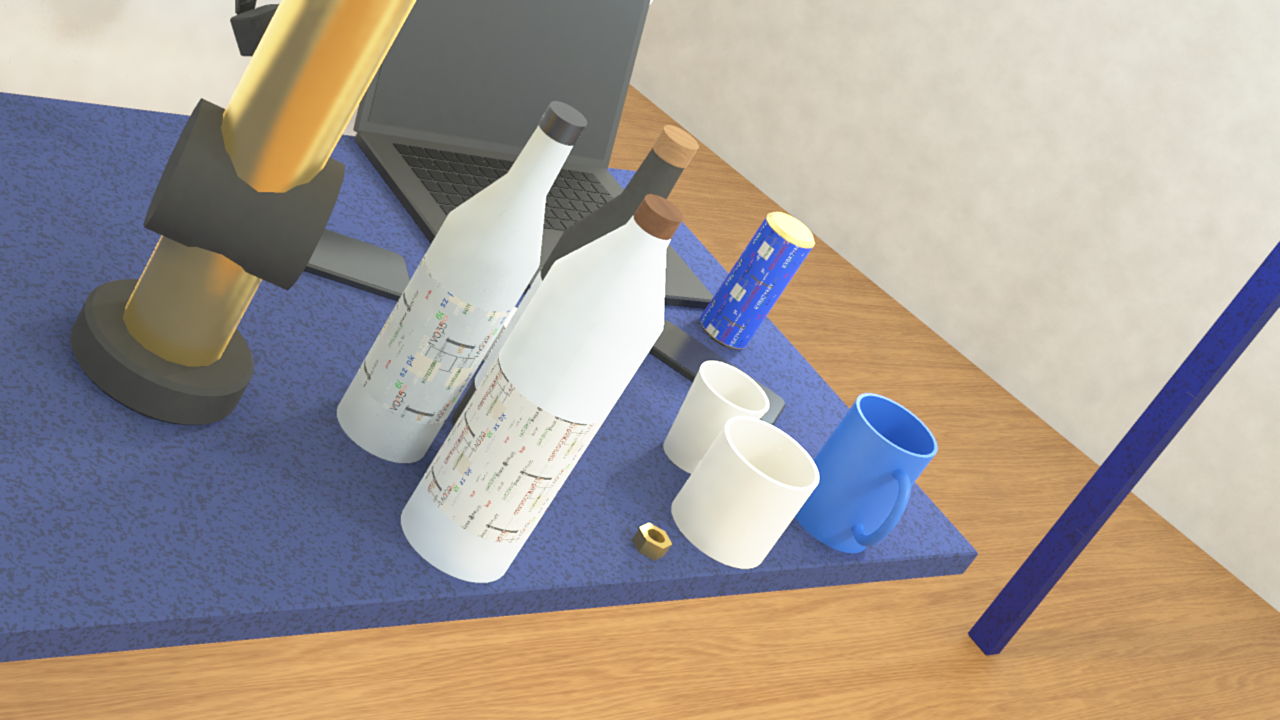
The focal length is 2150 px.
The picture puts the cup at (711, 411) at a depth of 1.81 metres.
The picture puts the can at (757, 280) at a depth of 2.04 metres.
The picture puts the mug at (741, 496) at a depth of 1.73 metres.
